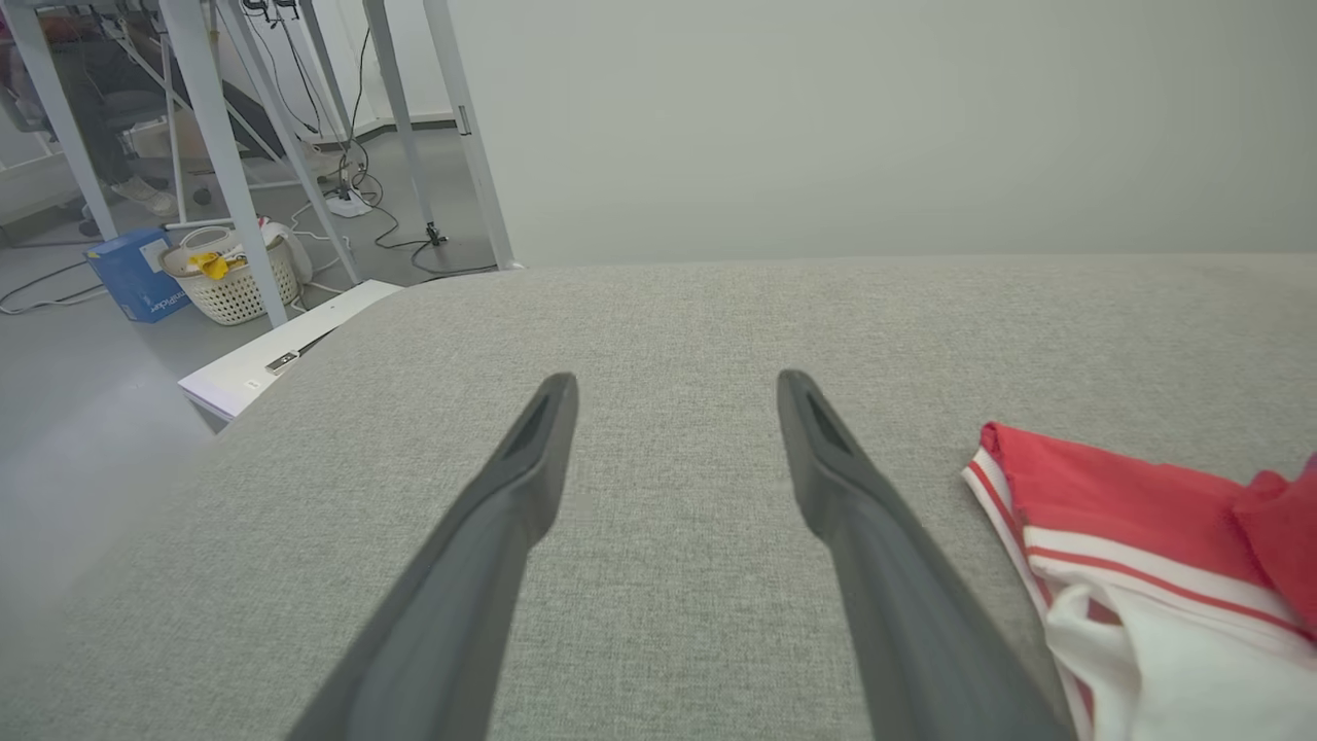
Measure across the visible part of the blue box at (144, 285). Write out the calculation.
Real span ≈ 19.3 cm
Opposite edges: (121, 235), (159, 318)
Apparent span = √((159 - 121)² + (318 - 235)²) = 91 px
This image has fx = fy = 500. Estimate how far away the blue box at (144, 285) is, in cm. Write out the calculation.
Distance = focal length · real span / apparent span = 500 · 19.3 / 91 = 106.0 cm
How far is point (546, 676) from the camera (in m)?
0.16
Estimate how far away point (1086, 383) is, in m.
0.24
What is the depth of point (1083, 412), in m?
0.23
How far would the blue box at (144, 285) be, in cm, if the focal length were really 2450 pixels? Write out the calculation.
Distance = focal length · real span / apparent span = 2450 · 19.3 / 91 = 519.6 cm
